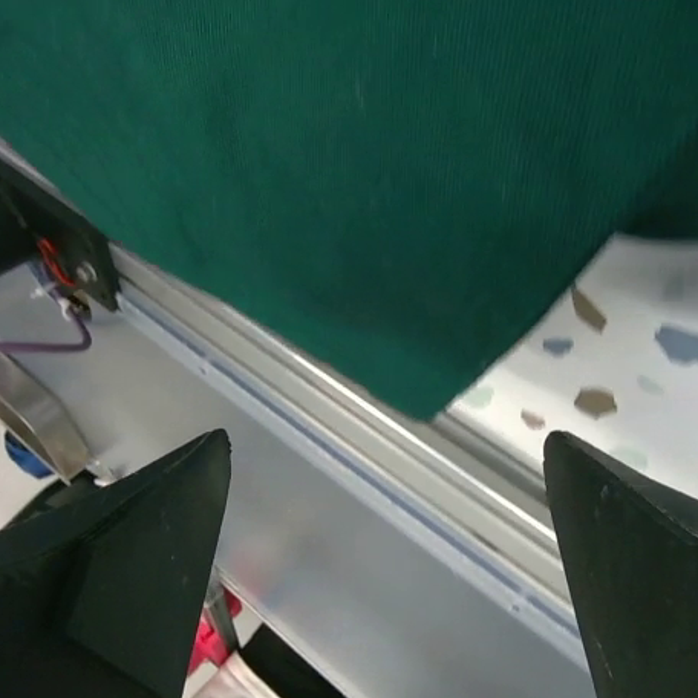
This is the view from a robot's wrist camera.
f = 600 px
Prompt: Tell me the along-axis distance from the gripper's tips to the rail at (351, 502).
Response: around 3.9 in

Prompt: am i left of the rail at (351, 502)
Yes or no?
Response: no

